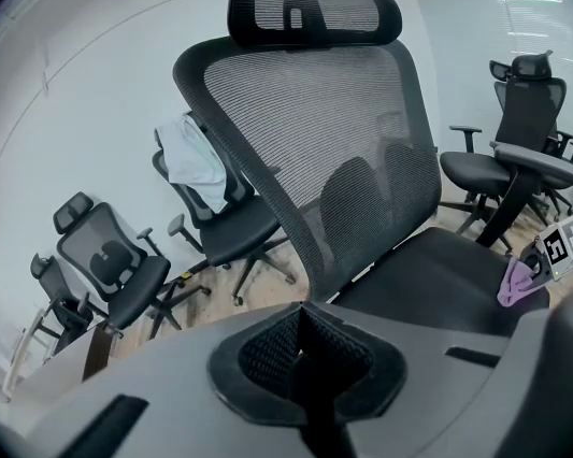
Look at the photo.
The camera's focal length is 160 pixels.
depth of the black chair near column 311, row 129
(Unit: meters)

Maybe 0.224 meters.

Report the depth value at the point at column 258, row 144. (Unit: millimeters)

I'd say 208 millimeters.

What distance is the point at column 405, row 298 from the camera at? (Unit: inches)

The depth is 12.1 inches.

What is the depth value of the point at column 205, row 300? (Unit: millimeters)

About 1131 millimeters.

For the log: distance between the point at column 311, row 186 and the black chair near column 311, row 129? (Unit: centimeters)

About 9.1 centimeters, straight-line.

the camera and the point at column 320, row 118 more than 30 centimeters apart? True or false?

False

